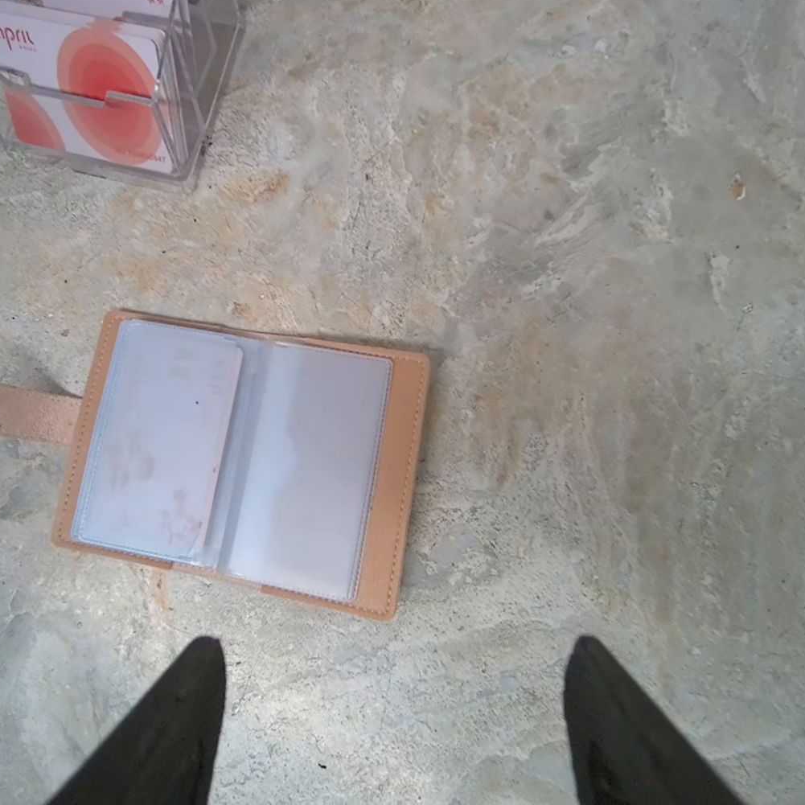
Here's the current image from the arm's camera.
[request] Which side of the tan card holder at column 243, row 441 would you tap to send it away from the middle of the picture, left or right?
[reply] Right
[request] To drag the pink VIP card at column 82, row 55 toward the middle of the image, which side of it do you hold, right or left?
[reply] Right
